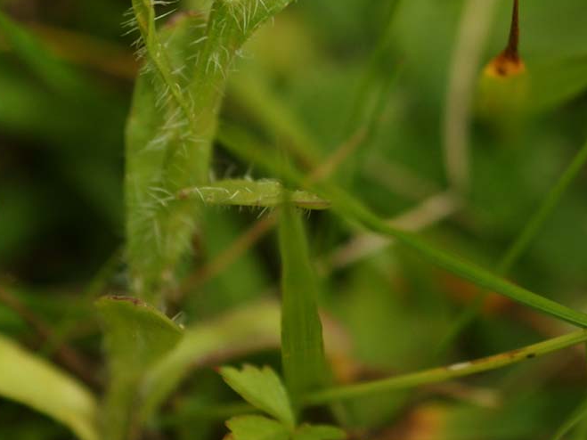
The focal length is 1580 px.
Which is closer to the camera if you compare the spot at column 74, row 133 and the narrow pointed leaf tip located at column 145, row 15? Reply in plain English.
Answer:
Between the spot at column 74, row 133 and the narrow pointed leaf tip located at column 145, row 15, the one that comes first in depth is the narrow pointed leaf tip located at column 145, row 15.
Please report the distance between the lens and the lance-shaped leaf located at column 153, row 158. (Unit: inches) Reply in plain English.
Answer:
As far as I can tell, the lance-shaped leaf located at column 153, row 158 is 5.0 inches from the camera.
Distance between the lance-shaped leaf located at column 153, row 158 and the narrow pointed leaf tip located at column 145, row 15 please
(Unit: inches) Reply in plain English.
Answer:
Straight-line distance, the lance-shaped leaf located at column 153, row 158 to the narrow pointed leaf tip located at column 145, row 15: 0.6 inches.
